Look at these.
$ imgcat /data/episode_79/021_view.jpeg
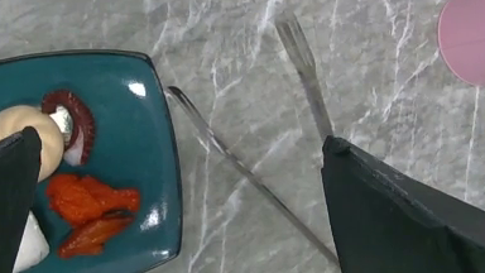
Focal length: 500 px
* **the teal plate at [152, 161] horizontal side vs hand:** Left
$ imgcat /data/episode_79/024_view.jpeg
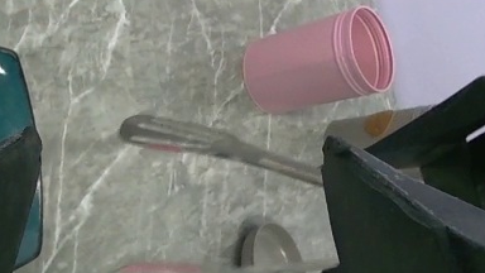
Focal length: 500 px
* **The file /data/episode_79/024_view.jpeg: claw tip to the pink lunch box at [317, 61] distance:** 445 mm
